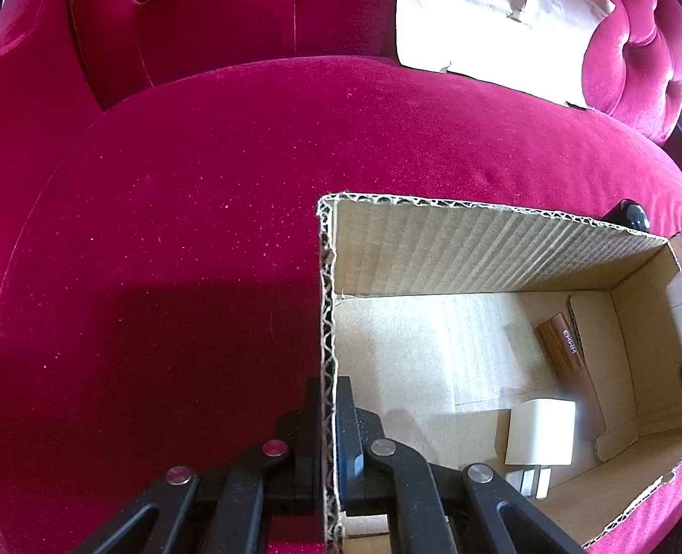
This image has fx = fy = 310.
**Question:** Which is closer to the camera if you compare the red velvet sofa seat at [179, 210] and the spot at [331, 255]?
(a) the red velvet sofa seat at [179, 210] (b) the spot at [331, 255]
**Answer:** (b)

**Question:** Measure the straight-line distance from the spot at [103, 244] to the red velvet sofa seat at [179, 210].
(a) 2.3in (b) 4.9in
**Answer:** (a)

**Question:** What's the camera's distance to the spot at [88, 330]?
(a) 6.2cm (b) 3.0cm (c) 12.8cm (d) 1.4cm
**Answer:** (c)

